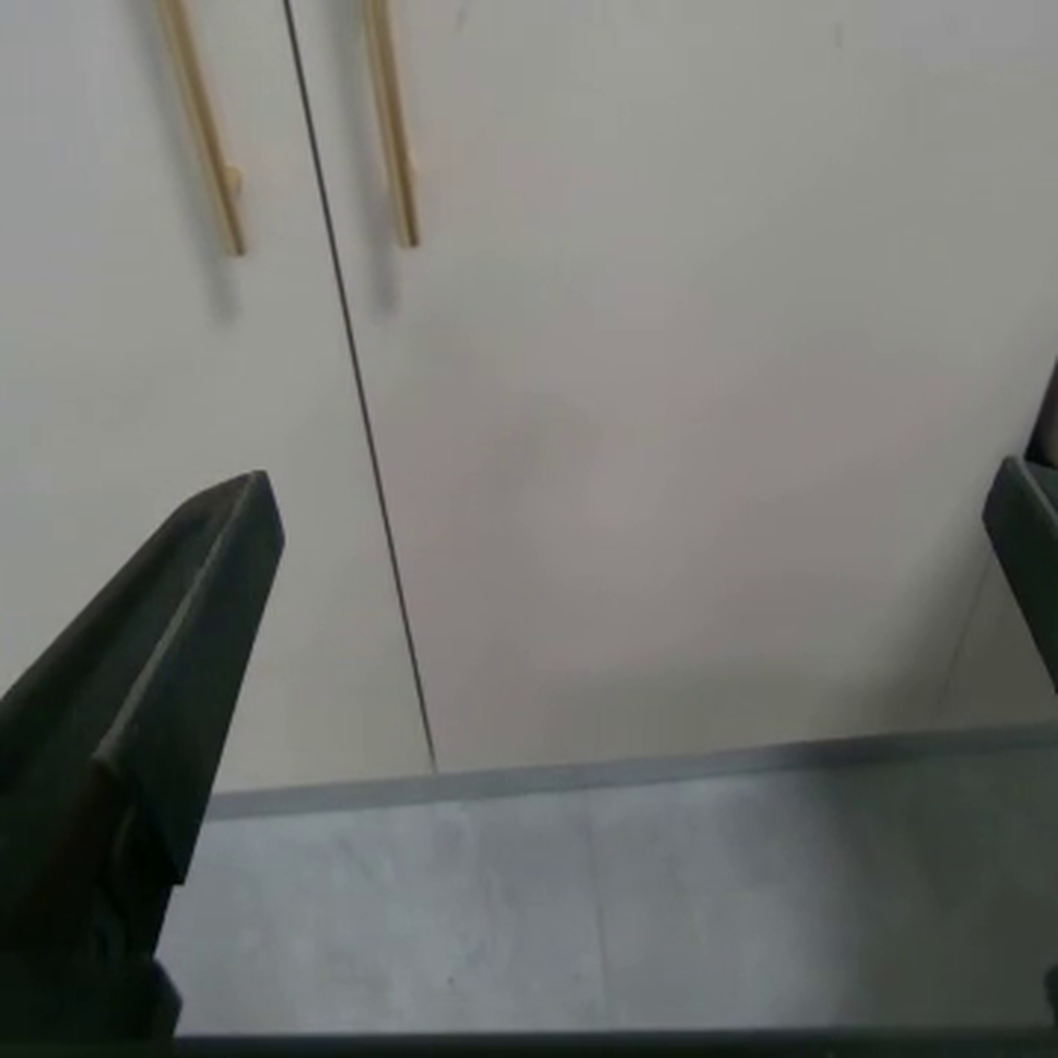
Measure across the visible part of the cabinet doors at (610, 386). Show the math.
Real size ≈ 38.1 cm
Edge pixels: (365, 386), (1044, 386)
Apparent size = 1044 - 365 = 679 px
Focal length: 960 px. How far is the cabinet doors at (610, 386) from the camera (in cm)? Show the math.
Distance from the camera = focal length · real size / apparent size = 960 · 38.1 / 679 = 53.9 cm
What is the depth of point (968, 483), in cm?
58.7
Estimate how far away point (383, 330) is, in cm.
46.8
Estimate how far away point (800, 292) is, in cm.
48.5
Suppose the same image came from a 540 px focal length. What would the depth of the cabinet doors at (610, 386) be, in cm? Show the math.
Distance from the camera = focal length · real size / apparent size = 540 · 38.1 / 679 = 30.3 cm
